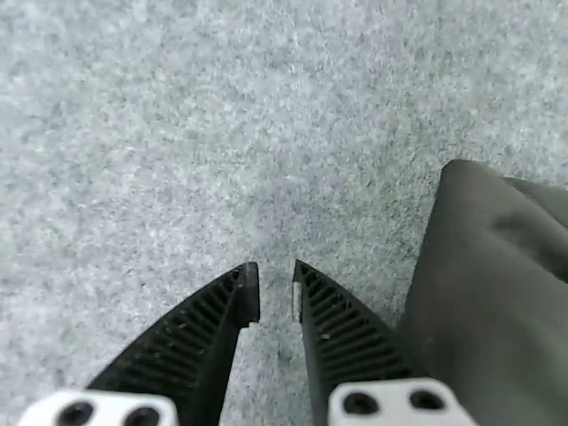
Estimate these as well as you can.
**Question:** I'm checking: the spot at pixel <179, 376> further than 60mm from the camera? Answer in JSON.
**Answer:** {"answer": true}

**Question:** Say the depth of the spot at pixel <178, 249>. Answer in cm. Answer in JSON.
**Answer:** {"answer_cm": 14.3}

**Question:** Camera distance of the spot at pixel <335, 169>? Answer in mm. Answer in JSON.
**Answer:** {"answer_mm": 147}

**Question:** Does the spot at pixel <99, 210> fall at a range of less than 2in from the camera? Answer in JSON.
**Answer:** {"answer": false}

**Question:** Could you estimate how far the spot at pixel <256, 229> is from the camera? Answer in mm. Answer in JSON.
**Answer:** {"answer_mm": 145}

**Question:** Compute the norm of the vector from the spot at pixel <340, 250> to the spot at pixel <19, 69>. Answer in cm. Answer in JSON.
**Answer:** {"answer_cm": 12.5}

